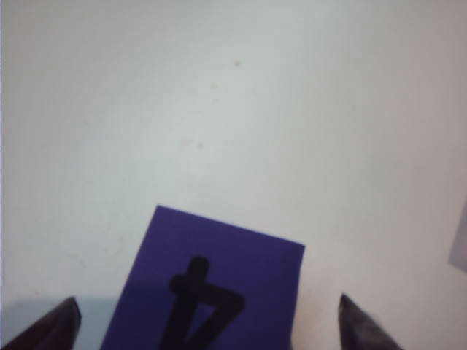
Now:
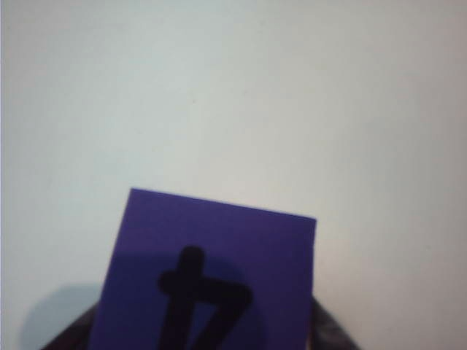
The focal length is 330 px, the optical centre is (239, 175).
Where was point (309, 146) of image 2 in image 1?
out of view
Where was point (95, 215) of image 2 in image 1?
[401, 149]
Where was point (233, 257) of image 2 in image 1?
moved
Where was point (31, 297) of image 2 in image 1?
[348, 208]
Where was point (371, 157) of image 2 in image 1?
out of view
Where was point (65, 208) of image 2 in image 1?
[372, 137]
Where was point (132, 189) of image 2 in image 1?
moved
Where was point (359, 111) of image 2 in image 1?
out of view
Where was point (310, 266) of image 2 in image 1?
on the gripper
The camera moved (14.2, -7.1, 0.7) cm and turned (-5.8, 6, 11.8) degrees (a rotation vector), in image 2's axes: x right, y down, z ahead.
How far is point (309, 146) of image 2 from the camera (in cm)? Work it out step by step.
Same point in image 1: out of view, so can't triangulate
Estimated depth ≈ 20.7 cm
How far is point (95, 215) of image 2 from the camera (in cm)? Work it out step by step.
Same point in image 1: (401, 149)
Lens distortion: small
Corrected for the turn = (401, 149) rotated by (5.8, -6, -11.8) degrees = (351, 89)
Shift in x = 351 − 95 = 256 px
Pixels from centre = 351 − 239 = 112 px
Depth = (focal length × move right − pixels from centre × move ahead) ÷ shift = (330 × 14.2 − 112 × 0.7) ÷ 256 = (4686 − 78.4) ÷ 256 = 4607.6 ÷ 256 = 18.0 cm
